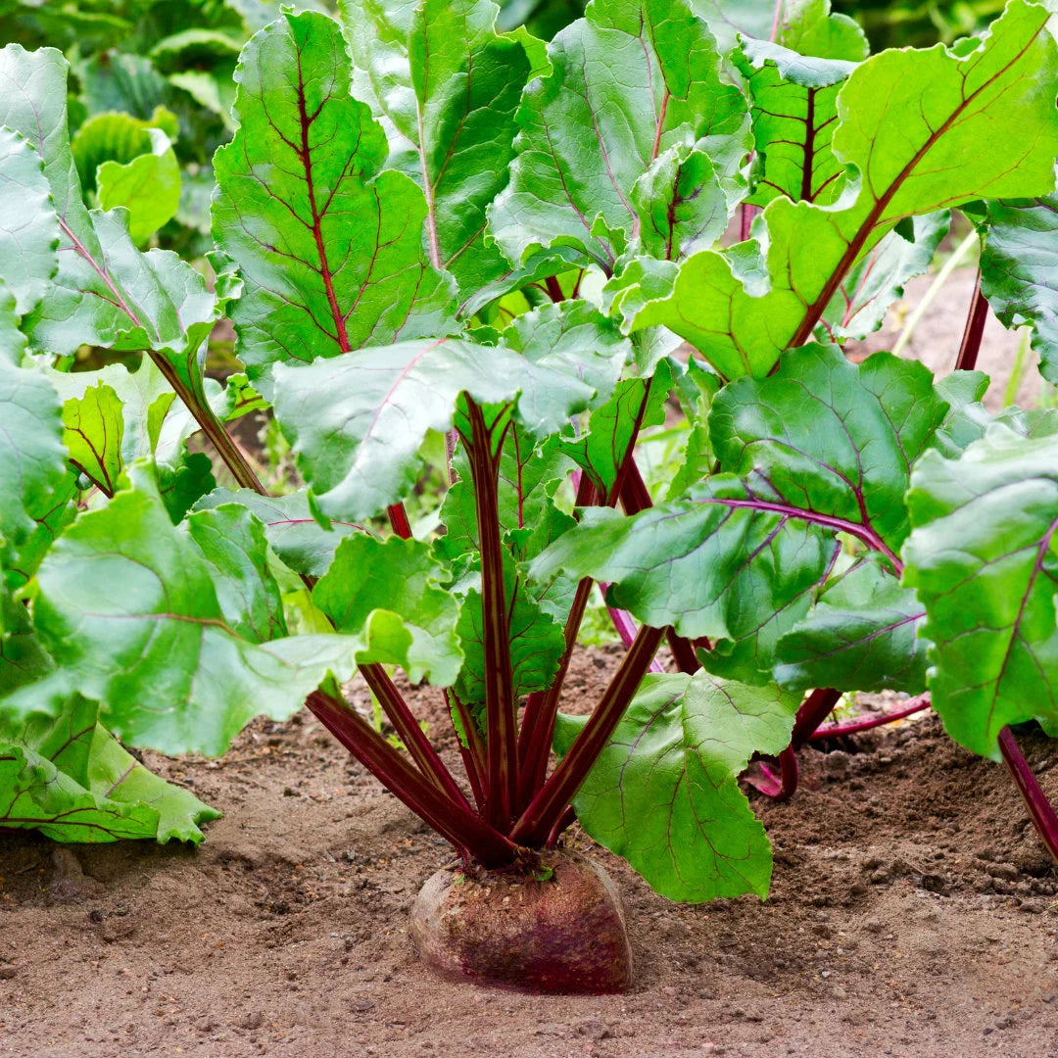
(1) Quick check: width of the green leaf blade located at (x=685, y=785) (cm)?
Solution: The breadth of the green leaf blade located at (x=685, y=785) is about 8.2 centimetres.
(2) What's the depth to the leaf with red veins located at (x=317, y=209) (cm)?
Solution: Measured from the camera, the leaf with red veins located at (x=317, y=209) is 61.6 centimetres away.
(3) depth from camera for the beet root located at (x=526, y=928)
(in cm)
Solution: From the lens, the beet root located at (x=526, y=928) is about 63.5 centimetres away.
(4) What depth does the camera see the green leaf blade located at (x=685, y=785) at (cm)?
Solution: Seen from the camera, the green leaf blade located at (x=685, y=785) lies at a depth of 65.4 centimetres.
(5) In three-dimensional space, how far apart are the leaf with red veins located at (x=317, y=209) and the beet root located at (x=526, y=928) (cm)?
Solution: The leaf with red veins located at (x=317, y=209) and the beet root located at (x=526, y=928) are 26.4 centimetres apart.
